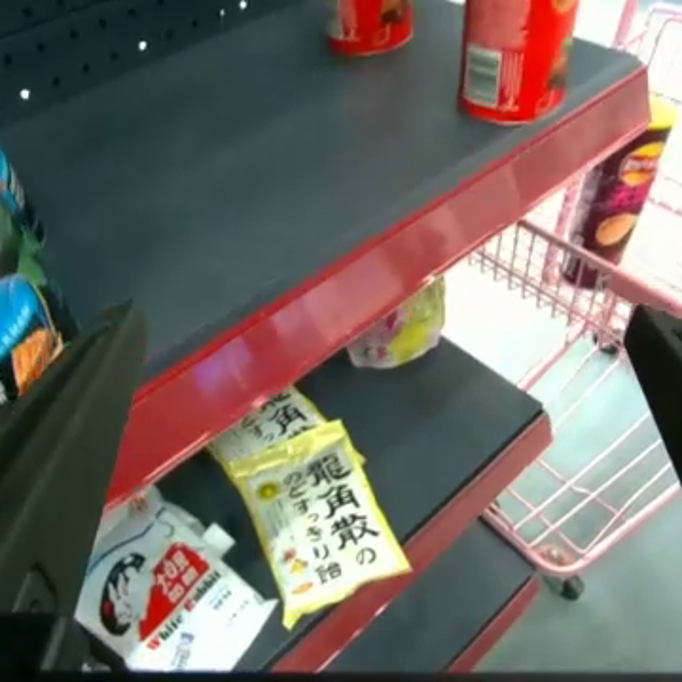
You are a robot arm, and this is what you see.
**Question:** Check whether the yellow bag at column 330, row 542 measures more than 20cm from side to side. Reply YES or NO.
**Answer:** NO

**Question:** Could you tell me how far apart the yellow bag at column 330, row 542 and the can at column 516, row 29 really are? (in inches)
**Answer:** roughly 18.9in

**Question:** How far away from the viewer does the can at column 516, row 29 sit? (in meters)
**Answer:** roughly 0.341m

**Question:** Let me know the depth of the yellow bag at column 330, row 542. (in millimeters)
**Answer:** roughly 625mm

